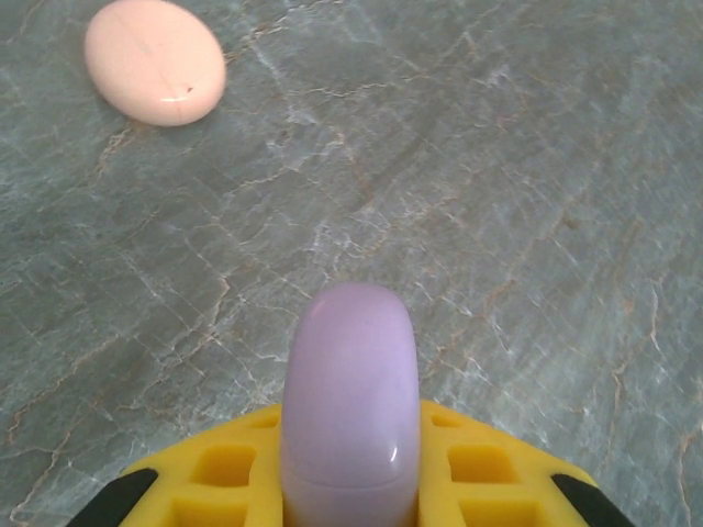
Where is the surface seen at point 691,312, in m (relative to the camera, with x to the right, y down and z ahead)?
(0.238, 0.033, 0.294)

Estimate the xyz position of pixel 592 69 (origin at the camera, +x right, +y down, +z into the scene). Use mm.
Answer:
(181, -143, 314)

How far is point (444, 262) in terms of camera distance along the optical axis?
215 mm

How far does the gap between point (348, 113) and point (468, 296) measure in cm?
10.9

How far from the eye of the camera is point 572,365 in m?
0.236

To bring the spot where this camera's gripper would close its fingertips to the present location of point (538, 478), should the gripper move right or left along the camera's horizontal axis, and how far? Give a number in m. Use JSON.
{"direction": "right", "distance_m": 0.027}

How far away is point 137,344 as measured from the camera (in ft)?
0.494

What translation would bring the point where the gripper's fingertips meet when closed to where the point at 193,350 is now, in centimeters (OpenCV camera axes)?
(-5.7, -0.3, 6.4)

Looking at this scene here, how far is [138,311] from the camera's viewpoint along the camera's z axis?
153mm

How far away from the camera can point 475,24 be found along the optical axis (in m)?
0.269

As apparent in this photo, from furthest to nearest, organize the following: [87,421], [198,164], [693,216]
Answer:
[693,216] > [198,164] > [87,421]

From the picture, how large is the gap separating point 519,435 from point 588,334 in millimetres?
79

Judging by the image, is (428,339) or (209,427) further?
(428,339)

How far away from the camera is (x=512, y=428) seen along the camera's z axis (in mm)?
209

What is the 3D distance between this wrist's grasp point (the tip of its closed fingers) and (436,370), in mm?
114

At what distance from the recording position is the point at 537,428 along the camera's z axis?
0.707 ft

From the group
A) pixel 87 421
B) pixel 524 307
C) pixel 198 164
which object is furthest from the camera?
pixel 524 307

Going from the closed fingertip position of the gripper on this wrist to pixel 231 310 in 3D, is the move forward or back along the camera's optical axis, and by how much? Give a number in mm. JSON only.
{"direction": "forward", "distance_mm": 73}

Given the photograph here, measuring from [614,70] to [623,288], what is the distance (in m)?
0.175

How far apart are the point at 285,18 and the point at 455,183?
4.69 inches

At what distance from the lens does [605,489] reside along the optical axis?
22.5 cm

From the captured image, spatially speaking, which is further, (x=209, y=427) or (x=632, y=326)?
(x=632, y=326)

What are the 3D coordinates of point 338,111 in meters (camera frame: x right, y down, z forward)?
(-0.004, -0.074, 0.210)

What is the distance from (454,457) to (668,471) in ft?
0.854

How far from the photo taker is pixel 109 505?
0.056 meters

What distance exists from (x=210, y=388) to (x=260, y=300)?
0.124ft

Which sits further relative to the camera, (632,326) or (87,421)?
(632,326)
